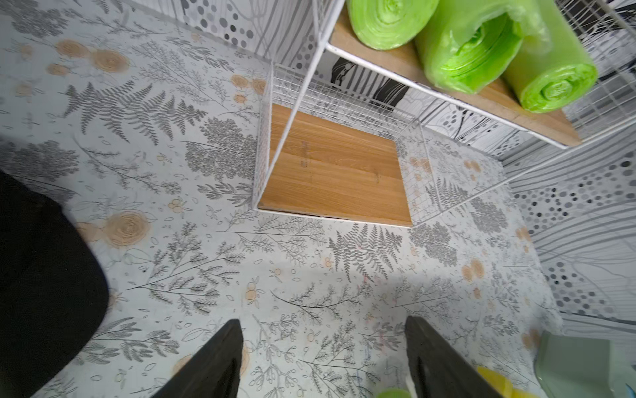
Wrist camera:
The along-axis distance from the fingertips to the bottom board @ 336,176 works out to 12 in.
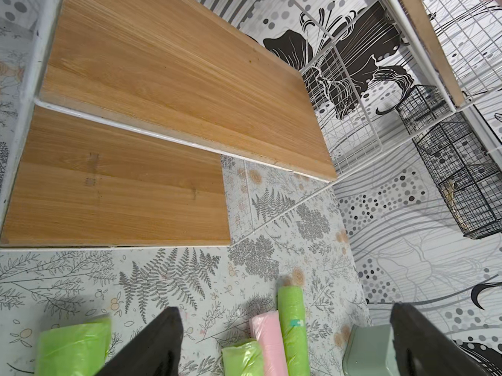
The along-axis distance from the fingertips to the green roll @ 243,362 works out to 6 in.
